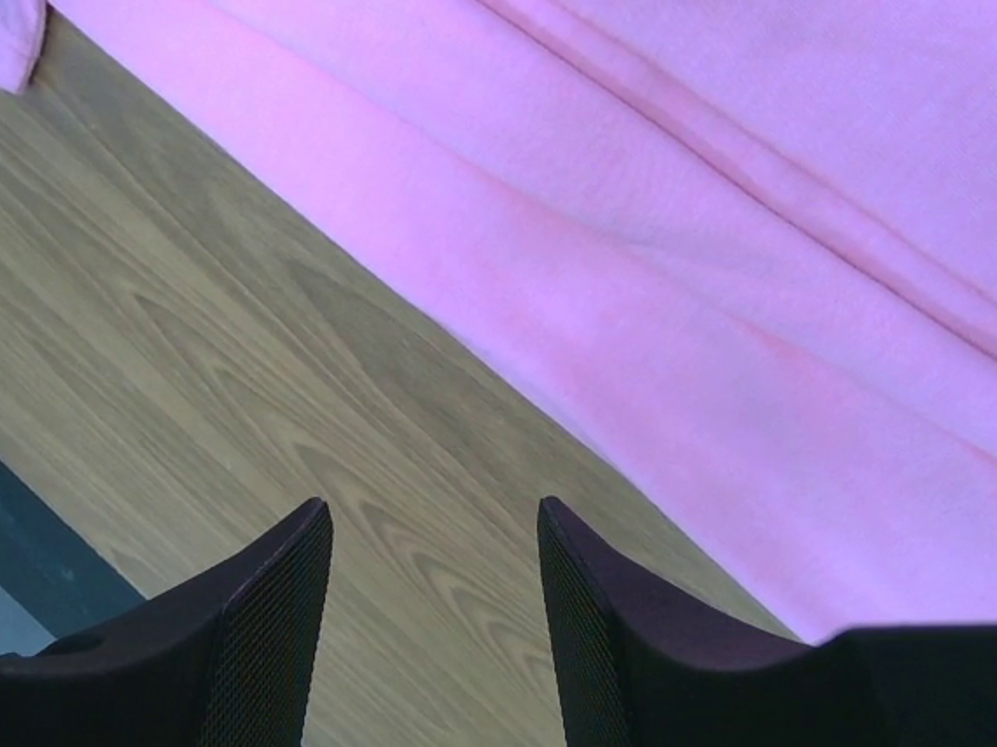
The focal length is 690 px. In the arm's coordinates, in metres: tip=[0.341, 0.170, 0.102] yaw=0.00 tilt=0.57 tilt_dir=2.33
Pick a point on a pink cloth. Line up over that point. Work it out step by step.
Pink cloth: at (0, 30)
Going straight down, the gripper lands at: (541, 383)
Offset right in the picture ≈ -0.200 m
Offset up in the picture ≈ 0.102 m
Picture right, in the arm's axes = (cos(yaw), sin(yaw)) = (cos(0.00), sin(0.00)) = (1.000, 0.000)
Picture up, in the arm's axes = (-sin(yaw), cos(yaw)) = (0.000, 1.000)
Move = offset right × picture right + offset up × picture up = -0.200 × (1.000, 0.000) + 0.102 × (0.000, 1.000) = (-0.200, 0.102) m
New position = tip + move = (0.341, 0.170) + (-0.200, 0.102) = (0.141, 0.272) m
Length of the move = √((-0.200)² + 0.102²) = 0.225 m
Lined up to begin with (within 0.02 m)? 0.225 ≥ 0.02, so no
